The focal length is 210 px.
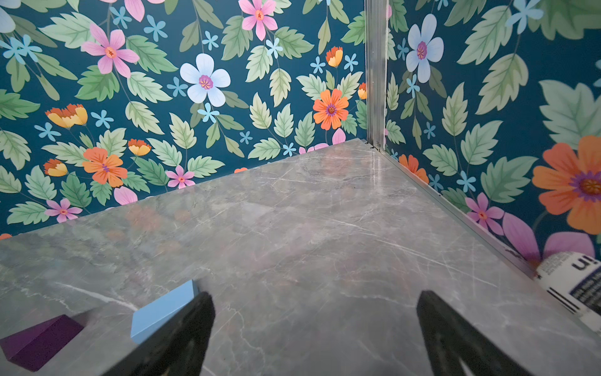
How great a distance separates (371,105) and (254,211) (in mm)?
352

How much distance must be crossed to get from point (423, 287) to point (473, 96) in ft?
0.785

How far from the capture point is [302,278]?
243mm

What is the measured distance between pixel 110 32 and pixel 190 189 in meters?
0.281

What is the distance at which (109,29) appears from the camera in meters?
0.348

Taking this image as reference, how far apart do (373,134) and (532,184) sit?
0.317 meters

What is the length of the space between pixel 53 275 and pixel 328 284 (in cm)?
41.3

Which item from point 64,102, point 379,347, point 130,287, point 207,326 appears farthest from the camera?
point 64,102

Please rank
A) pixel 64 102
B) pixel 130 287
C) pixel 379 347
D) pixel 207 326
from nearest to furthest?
pixel 207 326 < pixel 379 347 < pixel 130 287 < pixel 64 102

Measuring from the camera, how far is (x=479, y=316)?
184 millimetres

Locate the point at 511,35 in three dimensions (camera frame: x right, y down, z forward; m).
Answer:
(0.220, -0.148, 0.223)

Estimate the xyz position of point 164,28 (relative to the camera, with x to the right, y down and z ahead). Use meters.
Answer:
(-0.241, -0.252, 0.363)

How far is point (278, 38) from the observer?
16.07 inches

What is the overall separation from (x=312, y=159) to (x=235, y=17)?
0.289m

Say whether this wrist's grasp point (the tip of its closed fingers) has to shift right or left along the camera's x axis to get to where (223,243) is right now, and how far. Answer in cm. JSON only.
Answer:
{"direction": "left", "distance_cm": 12.3}

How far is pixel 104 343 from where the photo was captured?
0.220 metres

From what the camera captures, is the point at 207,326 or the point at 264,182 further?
the point at 264,182

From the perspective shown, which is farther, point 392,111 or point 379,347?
point 392,111

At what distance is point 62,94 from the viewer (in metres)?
0.367

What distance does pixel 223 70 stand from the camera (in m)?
0.408

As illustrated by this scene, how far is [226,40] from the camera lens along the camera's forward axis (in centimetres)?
39.0

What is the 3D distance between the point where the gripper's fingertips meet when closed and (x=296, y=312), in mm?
138

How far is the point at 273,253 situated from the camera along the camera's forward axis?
0.916 ft

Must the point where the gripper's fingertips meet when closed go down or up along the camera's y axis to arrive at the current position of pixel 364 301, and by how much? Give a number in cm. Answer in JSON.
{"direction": "down", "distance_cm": 5.8}

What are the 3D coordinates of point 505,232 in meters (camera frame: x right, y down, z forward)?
(0.260, 0.058, 0.272)

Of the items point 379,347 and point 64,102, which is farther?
point 64,102

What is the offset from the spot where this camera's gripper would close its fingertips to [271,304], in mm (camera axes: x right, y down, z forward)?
(-40, 67, 130)
